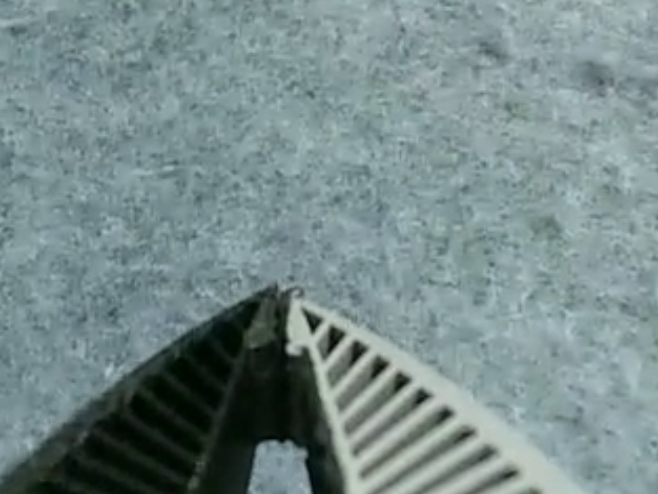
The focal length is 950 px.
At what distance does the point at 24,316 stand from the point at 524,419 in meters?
0.105

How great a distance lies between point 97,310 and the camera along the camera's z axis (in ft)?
0.656

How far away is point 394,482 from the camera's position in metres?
0.096

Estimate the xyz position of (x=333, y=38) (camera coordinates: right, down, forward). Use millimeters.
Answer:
(1, -47, 211)

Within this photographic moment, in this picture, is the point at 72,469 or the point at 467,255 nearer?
the point at 72,469

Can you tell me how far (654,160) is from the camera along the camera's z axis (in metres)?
0.188

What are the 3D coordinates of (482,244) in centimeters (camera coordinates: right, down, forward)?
(3.1, 0.0, 18.9)

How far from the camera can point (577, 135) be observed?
7.61 inches

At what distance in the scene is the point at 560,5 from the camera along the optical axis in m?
0.204

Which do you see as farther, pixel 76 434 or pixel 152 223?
pixel 152 223

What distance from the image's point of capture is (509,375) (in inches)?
7.09

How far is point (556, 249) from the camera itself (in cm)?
18.6

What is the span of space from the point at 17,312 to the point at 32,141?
4.0 cm

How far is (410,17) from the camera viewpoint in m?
0.210

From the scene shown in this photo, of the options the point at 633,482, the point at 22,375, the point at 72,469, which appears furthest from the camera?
the point at 22,375

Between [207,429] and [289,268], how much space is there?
0.089 meters

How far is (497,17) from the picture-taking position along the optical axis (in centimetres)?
20.5

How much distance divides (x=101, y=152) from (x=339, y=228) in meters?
0.059

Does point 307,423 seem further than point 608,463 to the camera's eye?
No

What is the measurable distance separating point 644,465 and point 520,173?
0.196 ft

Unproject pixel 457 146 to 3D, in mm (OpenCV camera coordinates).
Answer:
(27, -21, 197)

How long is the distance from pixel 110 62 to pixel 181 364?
0.404 ft

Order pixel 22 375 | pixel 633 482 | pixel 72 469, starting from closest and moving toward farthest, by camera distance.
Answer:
pixel 72 469 < pixel 633 482 < pixel 22 375
